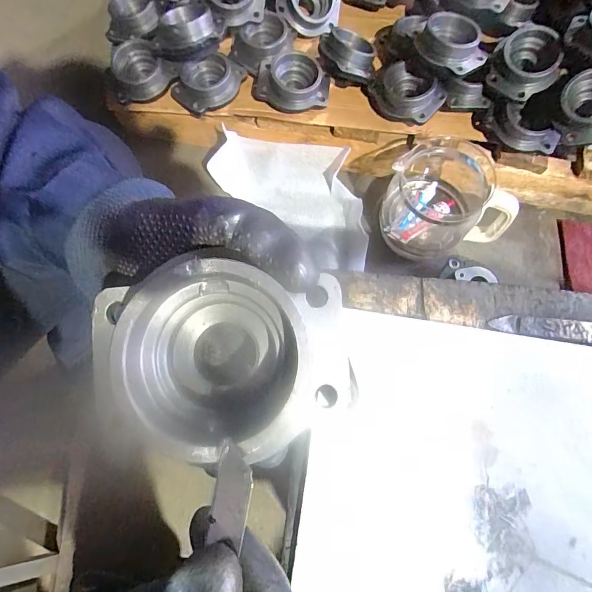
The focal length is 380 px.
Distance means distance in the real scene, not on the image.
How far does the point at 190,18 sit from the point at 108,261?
1.891ft

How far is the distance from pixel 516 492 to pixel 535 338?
0.145 m

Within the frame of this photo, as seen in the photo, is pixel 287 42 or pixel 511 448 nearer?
pixel 511 448

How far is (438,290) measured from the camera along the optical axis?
408 millimetres

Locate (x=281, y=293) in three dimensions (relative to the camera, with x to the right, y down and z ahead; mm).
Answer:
(-6, -1, 166)

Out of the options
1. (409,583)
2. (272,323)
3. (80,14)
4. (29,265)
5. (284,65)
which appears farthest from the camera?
(80,14)

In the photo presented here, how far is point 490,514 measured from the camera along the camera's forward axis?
1.100 feet

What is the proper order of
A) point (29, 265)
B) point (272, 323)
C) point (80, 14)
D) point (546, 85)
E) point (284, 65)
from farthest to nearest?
point (80, 14) > point (284, 65) > point (546, 85) > point (29, 265) > point (272, 323)

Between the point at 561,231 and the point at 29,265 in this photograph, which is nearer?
the point at 29,265

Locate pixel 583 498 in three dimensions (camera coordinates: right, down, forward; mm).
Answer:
(253, 179, 337)

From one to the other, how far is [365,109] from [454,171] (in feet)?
0.631

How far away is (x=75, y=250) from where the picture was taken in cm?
20.0

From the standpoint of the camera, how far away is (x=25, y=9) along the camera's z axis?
121.1 centimetres

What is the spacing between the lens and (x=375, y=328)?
15.02 inches

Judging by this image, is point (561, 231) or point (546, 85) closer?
point (546, 85)

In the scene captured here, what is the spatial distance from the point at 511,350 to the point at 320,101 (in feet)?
1.638

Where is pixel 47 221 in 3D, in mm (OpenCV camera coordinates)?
(-138, -41, 212)

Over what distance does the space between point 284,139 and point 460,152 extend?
0.306 meters

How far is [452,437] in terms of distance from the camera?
35.1cm

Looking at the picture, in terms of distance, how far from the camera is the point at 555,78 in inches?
21.85

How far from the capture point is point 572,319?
39.2 centimetres

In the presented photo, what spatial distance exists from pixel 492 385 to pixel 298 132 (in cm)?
53.4

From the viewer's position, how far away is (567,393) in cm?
36.2
